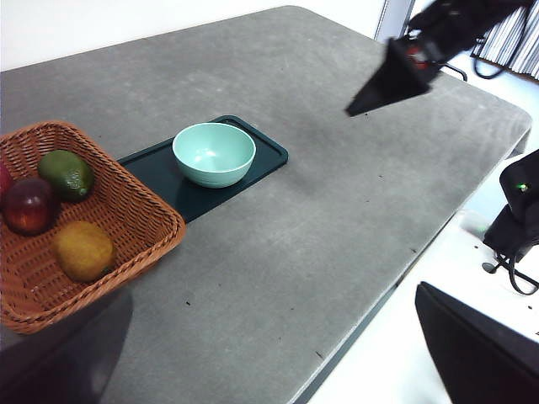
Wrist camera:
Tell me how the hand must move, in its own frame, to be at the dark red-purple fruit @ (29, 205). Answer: Move the gripper 28.2 cm left, 8.6 cm down and 30.3 cm forward.
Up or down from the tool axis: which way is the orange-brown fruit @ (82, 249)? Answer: Move the gripper down.
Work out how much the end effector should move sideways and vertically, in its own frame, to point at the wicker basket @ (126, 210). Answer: The in-plane displacement from the gripper axis to the wicker basket @ (126, 210) amounts to 19.2 cm left and 11.1 cm down.
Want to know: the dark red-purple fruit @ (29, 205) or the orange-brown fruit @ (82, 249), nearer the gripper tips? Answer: The orange-brown fruit is nearest.
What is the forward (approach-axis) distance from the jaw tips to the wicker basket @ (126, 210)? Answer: About 35.1 cm along the axis.
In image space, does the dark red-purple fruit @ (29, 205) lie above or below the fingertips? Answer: In the 2D image, the dark red-purple fruit @ (29, 205) is above the fingertips.
